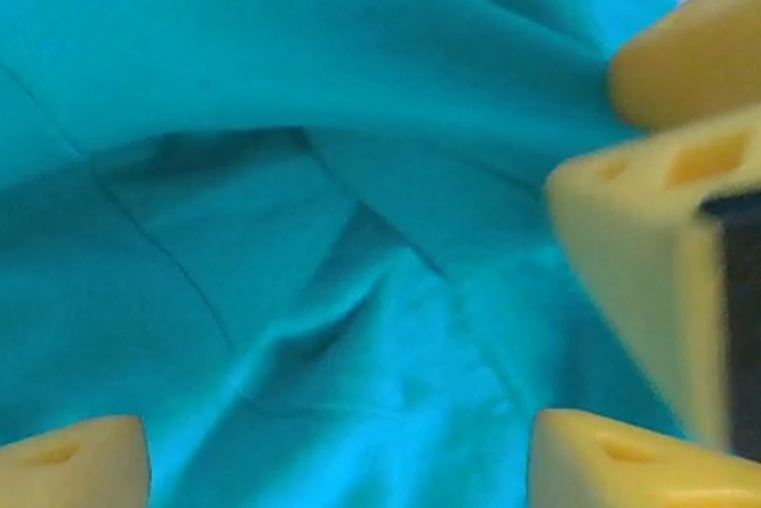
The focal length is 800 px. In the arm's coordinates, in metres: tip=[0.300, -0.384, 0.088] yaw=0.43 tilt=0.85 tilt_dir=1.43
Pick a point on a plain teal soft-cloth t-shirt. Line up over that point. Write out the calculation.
Plain teal soft-cloth t-shirt: at (144, 31)
Going straight down, the gripper lands at: (164, 421)
Offset right in the picture: about -0.009 m
Offset up in the picture: about 0.071 m
Picture right, in the arm's axes = (cos(yaw), sin(yaw)) = (cos(0.43), sin(0.43)) = (0.909, 0.417)
Picture up, in the arm's axes = (-sin(yaw), cos(yaw)) = (-0.417, 0.909)
Move = offset right * picture right + offset up * picture up = -0.009 * (0.909, 0.417) + 0.071 * (-0.417, 0.909) = (-0.038, 0.061) m
Goal = tip + move = (0.300, -0.384) + (-0.038, 0.061) = (0.262, -0.323) m
Length of the move = sqrt((-0.038)^2 + 0.061^2) = 0.072 m
Lined up already (within 0.02 m)? 0.072 >= 0.02, so no
